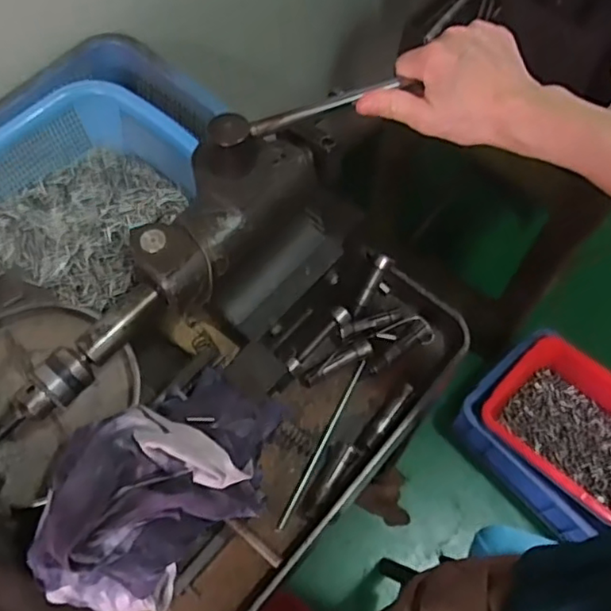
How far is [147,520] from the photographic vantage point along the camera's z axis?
14.53 inches

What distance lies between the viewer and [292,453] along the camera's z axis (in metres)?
0.619

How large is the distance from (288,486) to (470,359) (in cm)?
79.1

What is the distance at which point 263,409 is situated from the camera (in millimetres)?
413

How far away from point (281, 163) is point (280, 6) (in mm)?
797

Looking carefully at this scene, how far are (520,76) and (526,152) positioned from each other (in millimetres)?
54

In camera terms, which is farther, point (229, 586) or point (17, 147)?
point (17, 147)

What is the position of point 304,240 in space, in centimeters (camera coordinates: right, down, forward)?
(-0.1, -5.7, 54.3)

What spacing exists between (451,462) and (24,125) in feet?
3.392

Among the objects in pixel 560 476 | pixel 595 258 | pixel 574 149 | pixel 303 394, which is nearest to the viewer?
pixel 574 149

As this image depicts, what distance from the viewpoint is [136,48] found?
26.03 inches

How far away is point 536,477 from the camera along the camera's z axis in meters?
1.139

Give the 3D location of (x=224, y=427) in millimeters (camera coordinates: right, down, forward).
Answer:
(-52, 78, 393)

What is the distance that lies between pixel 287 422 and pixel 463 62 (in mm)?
376

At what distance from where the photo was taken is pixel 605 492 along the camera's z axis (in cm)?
115.3

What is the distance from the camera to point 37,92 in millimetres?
645

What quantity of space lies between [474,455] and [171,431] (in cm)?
104.6

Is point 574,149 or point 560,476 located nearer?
point 574,149

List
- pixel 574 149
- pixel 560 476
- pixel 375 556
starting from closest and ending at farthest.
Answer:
pixel 574 149 < pixel 560 476 < pixel 375 556

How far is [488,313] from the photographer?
4.369ft

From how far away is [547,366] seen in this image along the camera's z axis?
1.255 m

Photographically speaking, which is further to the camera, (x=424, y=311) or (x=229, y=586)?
(x=424, y=311)

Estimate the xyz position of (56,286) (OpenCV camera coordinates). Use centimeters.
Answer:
(-25.2, -2.0, 62.2)
